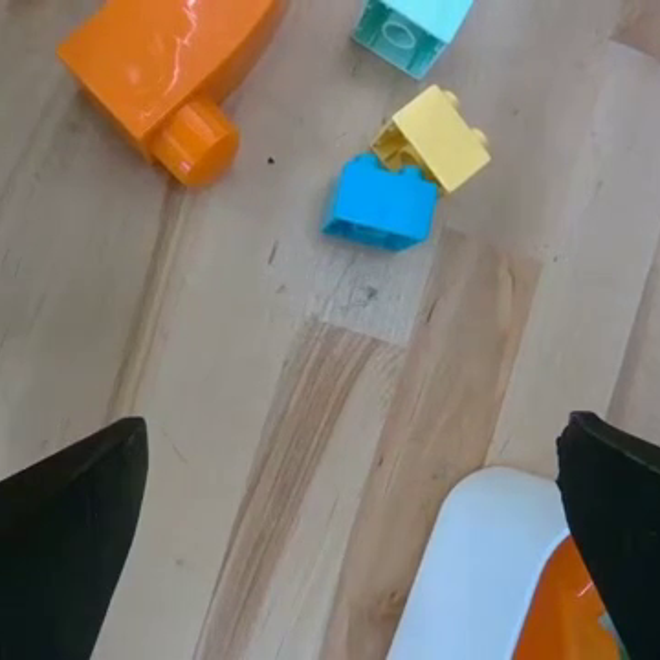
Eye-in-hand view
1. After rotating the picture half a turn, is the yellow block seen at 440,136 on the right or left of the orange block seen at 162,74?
left
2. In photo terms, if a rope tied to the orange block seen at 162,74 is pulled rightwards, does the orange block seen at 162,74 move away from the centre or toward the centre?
toward the centre
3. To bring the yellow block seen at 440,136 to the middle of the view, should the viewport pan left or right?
right
